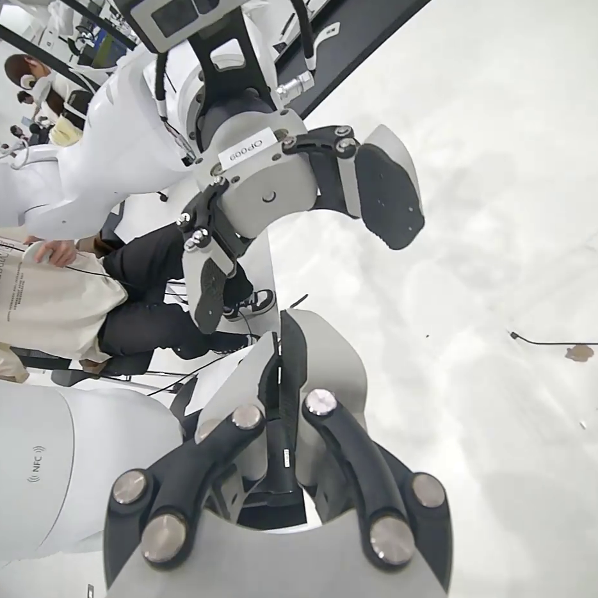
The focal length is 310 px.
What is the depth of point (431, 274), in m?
0.260
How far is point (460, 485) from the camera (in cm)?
20.9
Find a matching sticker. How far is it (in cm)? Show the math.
Position in the image: (245, 149)
Edges: (220, 163), (274, 133)
Size in pixels = √((274 − 220)² + (163 − 133)²) = 62 px
True size ≈ 3.5 cm
Depth = focal length × true size ÷ size in pixels = 310 × 3.5 ÷ 62 = 17.5 cm
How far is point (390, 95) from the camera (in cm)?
33.8
